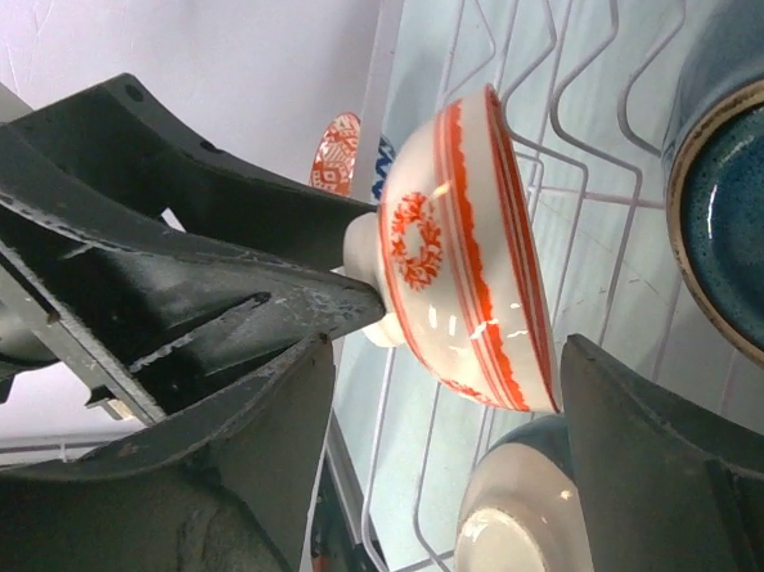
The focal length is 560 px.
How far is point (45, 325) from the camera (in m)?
0.17
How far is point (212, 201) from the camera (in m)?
0.21
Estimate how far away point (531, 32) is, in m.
0.34
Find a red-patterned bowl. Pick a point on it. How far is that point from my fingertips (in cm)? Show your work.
Where the fingertips would meet: at (446, 340), depth ≈ 14.9 cm
Red-patterned bowl: at (441, 251), depth ≈ 15.1 cm
Forward = object depth - fingertip depth = 15.1 - 14.9 = 0.2 cm
Right of the fingertips ≈ -0.1 cm
Down from the fingertips ≈ -2.4 cm
Total distance = √(forward² + right² + down²) = √(0.2² + (-0.1)² + (-2.4)²) = 2.4 cm
